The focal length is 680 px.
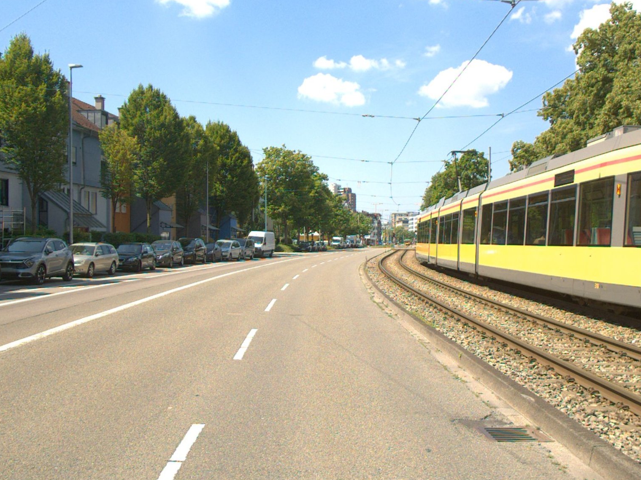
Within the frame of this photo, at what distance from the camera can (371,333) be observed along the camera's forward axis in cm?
1149

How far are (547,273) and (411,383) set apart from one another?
954cm

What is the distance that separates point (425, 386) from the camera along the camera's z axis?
7.43m

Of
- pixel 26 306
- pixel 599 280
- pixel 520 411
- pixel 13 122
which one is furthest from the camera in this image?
pixel 13 122

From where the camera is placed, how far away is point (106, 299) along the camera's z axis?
1737 centimetres

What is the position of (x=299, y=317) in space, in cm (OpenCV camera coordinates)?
(-42, 148, 1371)

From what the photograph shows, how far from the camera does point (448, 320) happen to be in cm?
1315

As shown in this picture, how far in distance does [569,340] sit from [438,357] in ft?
9.31

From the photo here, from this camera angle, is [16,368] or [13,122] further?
[13,122]

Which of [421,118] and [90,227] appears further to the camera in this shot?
[90,227]

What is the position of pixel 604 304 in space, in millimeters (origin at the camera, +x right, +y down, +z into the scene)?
(5848, 1263, 13968)

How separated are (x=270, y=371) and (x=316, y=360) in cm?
93

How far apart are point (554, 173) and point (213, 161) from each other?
52392mm

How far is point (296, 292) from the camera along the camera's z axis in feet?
64.8

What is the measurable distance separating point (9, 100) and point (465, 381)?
104ft

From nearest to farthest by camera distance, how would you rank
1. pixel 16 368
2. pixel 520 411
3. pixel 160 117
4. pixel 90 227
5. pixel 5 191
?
pixel 520 411 < pixel 16 368 < pixel 5 191 < pixel 90 227 < pixel 160 117

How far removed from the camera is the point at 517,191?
18912mm

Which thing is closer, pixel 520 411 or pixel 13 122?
pixel 520 411

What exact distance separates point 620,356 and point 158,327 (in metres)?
7.25

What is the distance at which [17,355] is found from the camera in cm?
874

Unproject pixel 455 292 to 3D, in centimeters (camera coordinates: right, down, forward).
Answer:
(412, 154, 2078)

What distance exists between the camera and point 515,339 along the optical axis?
10.0 meters

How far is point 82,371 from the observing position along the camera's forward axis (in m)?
7.78
